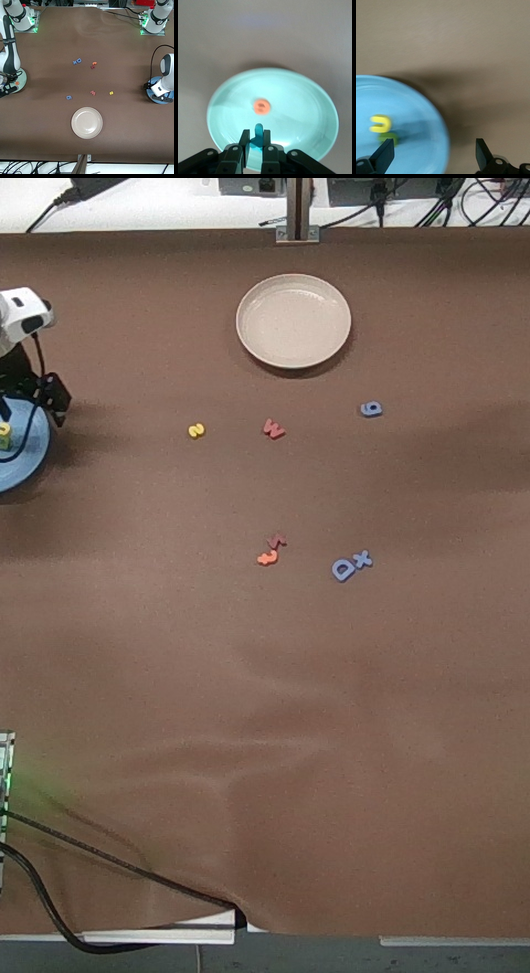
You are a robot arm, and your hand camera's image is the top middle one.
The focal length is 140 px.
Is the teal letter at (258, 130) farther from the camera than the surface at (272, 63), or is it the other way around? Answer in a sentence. For the teal letter at (258, 130) versus the surface at (272, 63), the deeper object is the surface at (272, 63).
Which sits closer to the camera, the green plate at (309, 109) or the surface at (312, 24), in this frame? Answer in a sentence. When the green plate at (309, 109) and the surface at (312, 24) are compared by distance to the camera, the closer is the surface at (312, 24).
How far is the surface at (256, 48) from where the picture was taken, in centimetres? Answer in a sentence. The depth of the surface at (256, 48) is 19.0 cm.
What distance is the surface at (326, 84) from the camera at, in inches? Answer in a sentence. The distance between the lens and the surface at (326, 84) is 8.0 in.
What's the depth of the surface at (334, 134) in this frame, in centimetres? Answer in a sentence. The distance from the camera to the surface at (334, 134) is 20.5 cm.
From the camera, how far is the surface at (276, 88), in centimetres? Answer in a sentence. The surface at (276, 88) appears at a camera distance of 20.5 cm.
